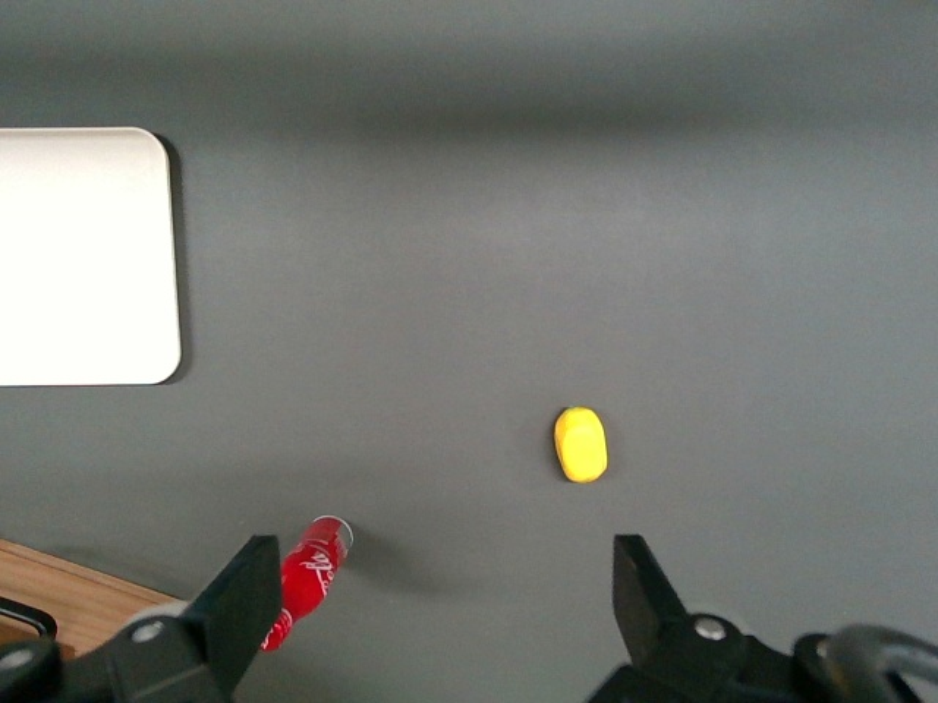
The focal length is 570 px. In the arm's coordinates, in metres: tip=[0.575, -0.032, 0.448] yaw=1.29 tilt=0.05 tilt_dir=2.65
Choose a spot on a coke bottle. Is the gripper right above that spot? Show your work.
Coke bottle: pixel (311, 576)
Spot straight below the gripper: (465, 366)
Error right in the image ≈ -0.144 m
Error up in the image ≈ -0.181 m
Image right, in the arm's axes = (cos(yaw), sin(yaw)) = (cos(1.29), sin(1.29)) = (0.277, 0.961)
Image up, in the arm's axes = (-sin(yaw), cos(yaw)) = (-0.961, 0.277)
Move = error right × image right + error up × image up = -0.144 × (0.277, 0.961) + (-0.181) × (-0.961, 0.277) = (0.134, -0.189) m
Goal = tip + move = (0.575, -0.032) + (0.134, -0.189) = (0.709, -0.221) m
Distance to move = √(0.134² + (-0.189)²) = 0.232 m
Lined up (within 0.02 m)? 0.232 ≥ 0.02, so no
